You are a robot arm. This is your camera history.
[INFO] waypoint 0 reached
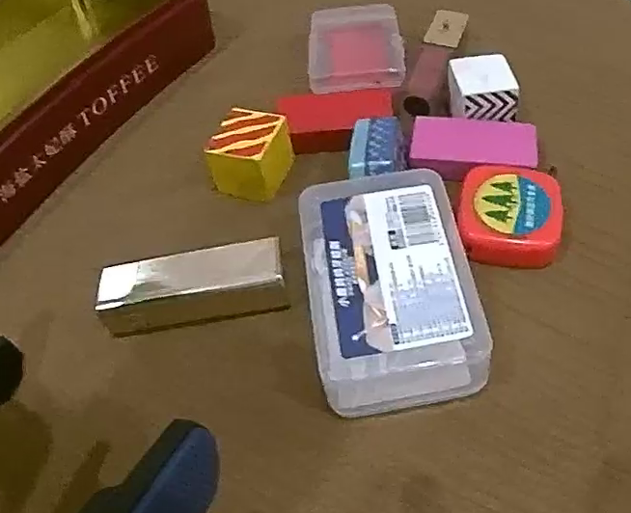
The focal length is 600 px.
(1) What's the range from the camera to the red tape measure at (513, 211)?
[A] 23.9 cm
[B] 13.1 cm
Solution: [A]
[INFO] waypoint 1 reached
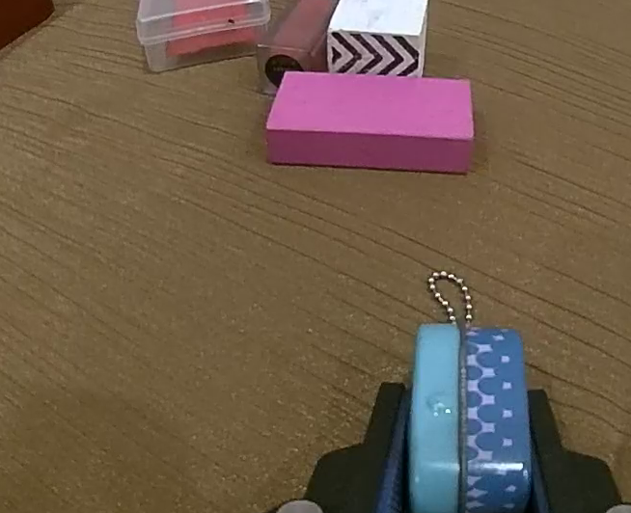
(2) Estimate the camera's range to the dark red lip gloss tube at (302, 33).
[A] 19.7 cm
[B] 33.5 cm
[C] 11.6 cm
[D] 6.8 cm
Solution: [A]
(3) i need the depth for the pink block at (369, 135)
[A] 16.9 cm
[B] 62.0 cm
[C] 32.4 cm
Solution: [A]
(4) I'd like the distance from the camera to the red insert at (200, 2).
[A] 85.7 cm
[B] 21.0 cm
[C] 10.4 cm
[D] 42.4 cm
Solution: [B]
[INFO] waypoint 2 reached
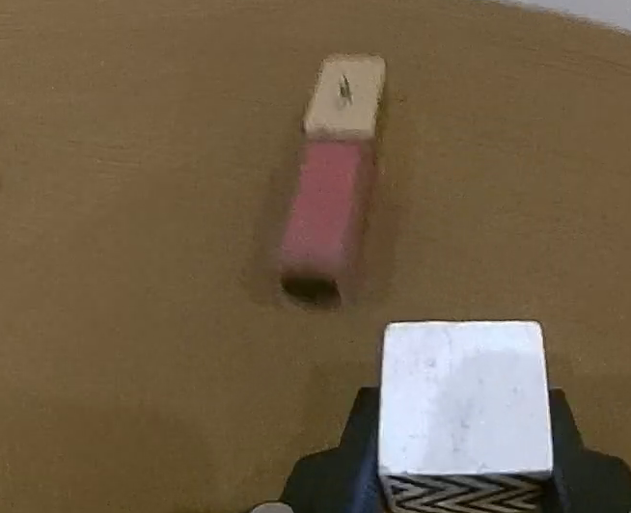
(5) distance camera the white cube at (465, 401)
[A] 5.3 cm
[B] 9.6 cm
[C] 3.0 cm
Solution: [B]
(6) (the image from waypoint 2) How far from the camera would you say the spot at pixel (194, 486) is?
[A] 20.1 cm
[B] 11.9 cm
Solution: [B]
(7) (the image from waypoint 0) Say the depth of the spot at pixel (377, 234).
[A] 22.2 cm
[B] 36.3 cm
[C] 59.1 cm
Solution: [A]
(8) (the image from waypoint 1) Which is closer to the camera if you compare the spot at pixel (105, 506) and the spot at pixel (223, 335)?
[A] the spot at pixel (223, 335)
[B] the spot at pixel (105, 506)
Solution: [B]
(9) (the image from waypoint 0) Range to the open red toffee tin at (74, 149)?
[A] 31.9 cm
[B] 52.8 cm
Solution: [A]
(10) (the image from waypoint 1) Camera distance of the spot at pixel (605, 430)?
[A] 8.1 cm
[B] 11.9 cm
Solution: [B]
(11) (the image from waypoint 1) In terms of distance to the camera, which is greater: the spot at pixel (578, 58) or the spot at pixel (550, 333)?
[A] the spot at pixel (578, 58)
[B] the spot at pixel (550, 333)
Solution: [A]
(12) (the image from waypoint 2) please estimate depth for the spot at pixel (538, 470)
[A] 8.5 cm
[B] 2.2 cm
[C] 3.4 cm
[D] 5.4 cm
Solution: [A]
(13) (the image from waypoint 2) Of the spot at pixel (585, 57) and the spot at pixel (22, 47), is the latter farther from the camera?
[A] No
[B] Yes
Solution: [B]
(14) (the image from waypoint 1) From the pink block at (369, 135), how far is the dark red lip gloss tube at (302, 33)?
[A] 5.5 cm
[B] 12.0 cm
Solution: [A]
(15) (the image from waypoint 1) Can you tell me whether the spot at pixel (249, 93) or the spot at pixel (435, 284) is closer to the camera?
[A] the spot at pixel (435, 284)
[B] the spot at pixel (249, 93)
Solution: [A]
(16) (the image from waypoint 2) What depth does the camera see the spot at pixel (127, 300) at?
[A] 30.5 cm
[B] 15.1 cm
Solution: [B]
